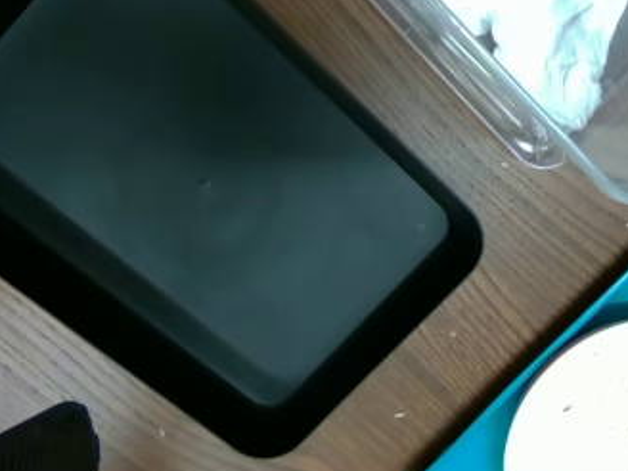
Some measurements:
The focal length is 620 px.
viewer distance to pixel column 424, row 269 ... 37.1 centimeters
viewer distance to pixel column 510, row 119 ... 35.0 centimeters
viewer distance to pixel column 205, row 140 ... 35.1 centimeters
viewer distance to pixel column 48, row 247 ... 36.7 centimeters
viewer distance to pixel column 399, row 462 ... 40.7 centimeters
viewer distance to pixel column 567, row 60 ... 33.1 centimeters
